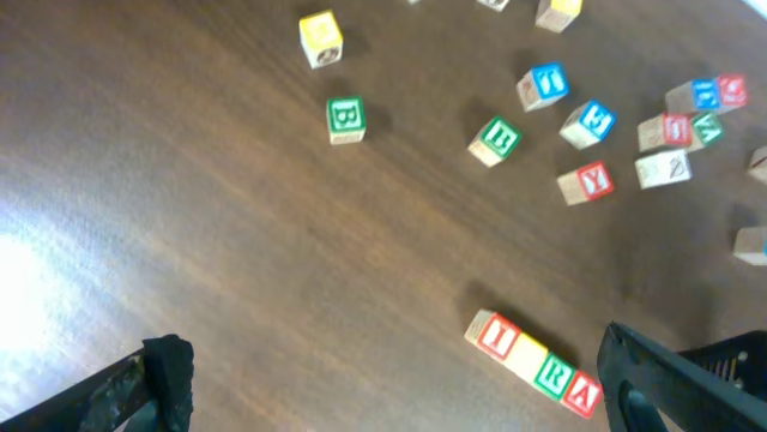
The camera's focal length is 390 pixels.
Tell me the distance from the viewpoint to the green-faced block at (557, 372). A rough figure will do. approx. 33 cm
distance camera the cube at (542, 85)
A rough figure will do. approx. 36 cm
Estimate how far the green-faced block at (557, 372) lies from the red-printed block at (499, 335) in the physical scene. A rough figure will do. approx. 6 cm
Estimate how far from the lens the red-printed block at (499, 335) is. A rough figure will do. approx. 33 cm
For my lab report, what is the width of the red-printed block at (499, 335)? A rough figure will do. approx. 3 cm
